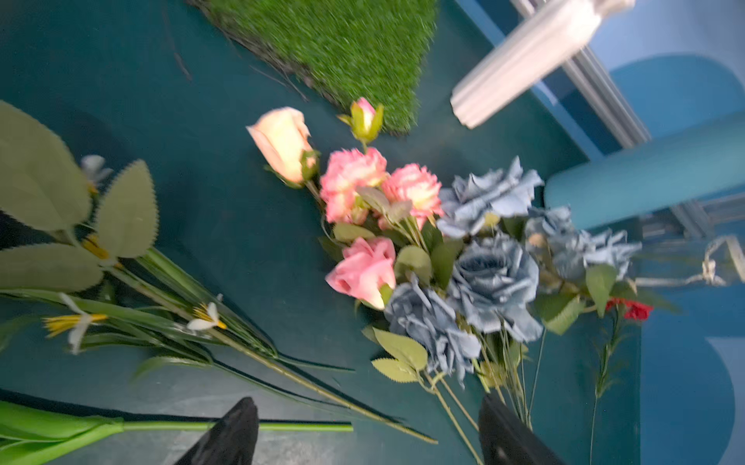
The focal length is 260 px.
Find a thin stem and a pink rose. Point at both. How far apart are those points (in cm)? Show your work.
Thin stem: pixel (438, 394), depth ≈ 27.7 cm
Pink rose: pixel (358, 278), depth ≈ 20.7 cm
Offset across the image ≈ 14.7 cm
Depth offset = 27.7 - 20.7 = 7.0 cm
Distance = sqrt(offset across the image^2 + depth offset^2) = sqrt(14.7^2 + 7.0^2) = 16.3 cm
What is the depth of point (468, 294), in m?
0.22
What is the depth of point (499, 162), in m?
0.39
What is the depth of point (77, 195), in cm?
14.9
